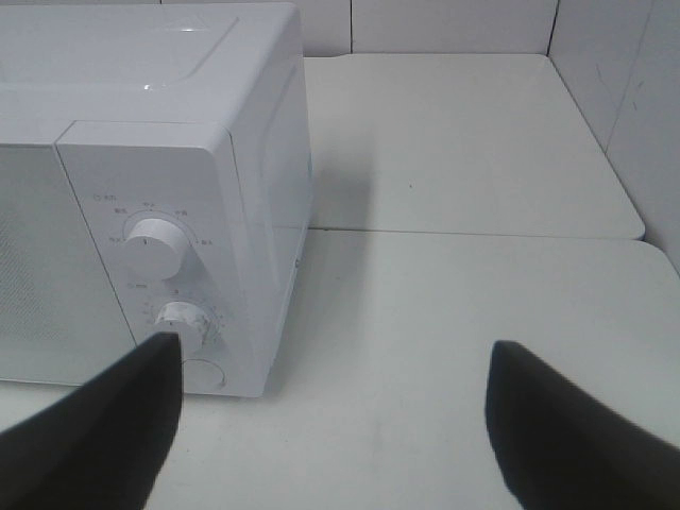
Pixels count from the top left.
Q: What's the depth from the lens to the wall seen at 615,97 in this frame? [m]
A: About 0.697 m
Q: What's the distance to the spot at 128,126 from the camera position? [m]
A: About 0.318 m
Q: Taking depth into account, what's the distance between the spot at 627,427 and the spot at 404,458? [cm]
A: About 34.9 cm
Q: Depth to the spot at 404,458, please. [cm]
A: About 40.5 cm
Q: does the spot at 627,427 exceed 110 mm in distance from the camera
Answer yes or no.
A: No
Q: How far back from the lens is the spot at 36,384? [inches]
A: About 18.6 in
